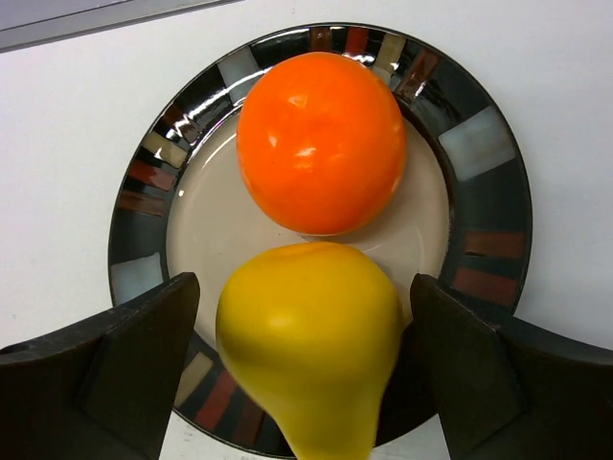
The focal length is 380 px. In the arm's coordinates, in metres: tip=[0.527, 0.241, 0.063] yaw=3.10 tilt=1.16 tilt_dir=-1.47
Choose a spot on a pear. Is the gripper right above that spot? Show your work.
Pear: pixel (306, 335)
Where the gripper would land: (303, 281)
Offset right in the image ≈ 0.010 m
Offset up in the image ≈ -0.021 m
Image right, in the arm's axes = (cos(yaw), sin(yaw)) = (cos(3.10), sin(3.10)) = (-0.999, 0.042)
Image up, in the arm's axes = (-sin(yaw), cos(yaw)) = (-0.042, -0.999)
Move = offset right × image right + offset up × image up = 0.010 × (-0.999, 0.042) + (-0.021) × (-0.042, -0.999) = (-0.009, 0.021) m
Target = tip + move = (0.527, 0.241) + (-0.009, 0.021) = (0.518, 0.262) m
Length of the move = √((-0.009)² + 0.021²) = 0.023 m
Lined up (within 0.02 m)? 0.023 ≥ 0.02, so no
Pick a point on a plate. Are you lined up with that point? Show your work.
Plate: pixel (479, 144)
Where the gripper would land: (303, 281)
Offset right in the image ≈ 0.075 m
Offset up in the image ≈ 0.061 m
Image right, in the arm's axes = (cos(yaw), sin(yaw)) = (cos(3.10), sin(3.10)) = (-0.999, 0.042)
Image up, in the arm's axes = (-sin(yaw), cos(yaw)) = (-0.042, -0.999)
Move = offset right × image right + offset up × image up = 0.075 × (-0.999, 0.042) + 0.061 × (-0.042, -0.999) = (-0.077, -0.058) m
Target = tip + move = (0.527, 0.241) + (-0.077, -0.058) = (0.450, 0.183) m
Length of the move = √((-0.077)² + (-0.058)²) = 0.096 m
Lined up (within 0.02 m)? 0.096 ≥ 0.02, so no
